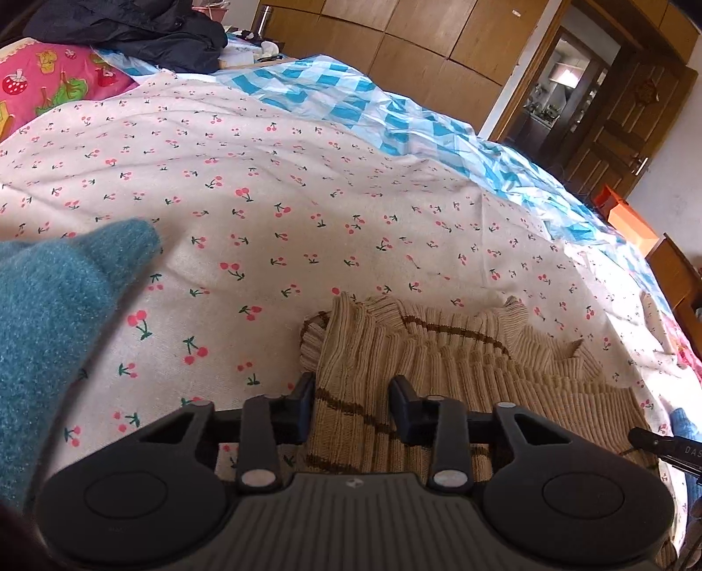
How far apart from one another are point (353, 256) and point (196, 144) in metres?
0.226

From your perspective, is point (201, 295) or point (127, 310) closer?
point (127, 310)

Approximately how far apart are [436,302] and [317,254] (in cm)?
10.1

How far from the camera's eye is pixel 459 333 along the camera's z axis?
0.214m

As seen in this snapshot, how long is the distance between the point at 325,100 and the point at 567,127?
12.714 ft

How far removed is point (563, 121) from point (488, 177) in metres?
3.979

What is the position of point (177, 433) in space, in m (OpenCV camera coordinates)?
(-0.050, 0.037, 0.078)

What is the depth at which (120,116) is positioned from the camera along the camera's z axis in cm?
28.8

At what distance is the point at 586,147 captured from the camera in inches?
82.75

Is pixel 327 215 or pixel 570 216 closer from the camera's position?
pixel 327 215

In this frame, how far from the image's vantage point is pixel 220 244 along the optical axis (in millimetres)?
214

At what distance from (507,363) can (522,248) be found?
0.688ft

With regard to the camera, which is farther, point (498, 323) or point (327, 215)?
point (327, 215)

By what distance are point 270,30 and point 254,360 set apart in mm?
2268

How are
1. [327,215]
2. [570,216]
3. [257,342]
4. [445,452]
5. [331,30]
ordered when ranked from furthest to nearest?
[331,30] > [570,216] > [327,215] > [257,342] > [445,452]

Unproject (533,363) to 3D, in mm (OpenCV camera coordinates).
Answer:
(147, 48, 235)

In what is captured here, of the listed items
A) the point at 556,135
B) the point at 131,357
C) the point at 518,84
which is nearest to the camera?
the point at 131,357

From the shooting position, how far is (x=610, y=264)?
50.8 centimetres

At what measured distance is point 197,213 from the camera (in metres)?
0.222

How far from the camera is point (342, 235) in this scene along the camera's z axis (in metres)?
0.266

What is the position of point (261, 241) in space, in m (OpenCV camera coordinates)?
(-0.068, -0.047, 0.232)

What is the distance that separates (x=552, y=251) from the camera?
36.8cm

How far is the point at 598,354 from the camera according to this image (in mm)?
308
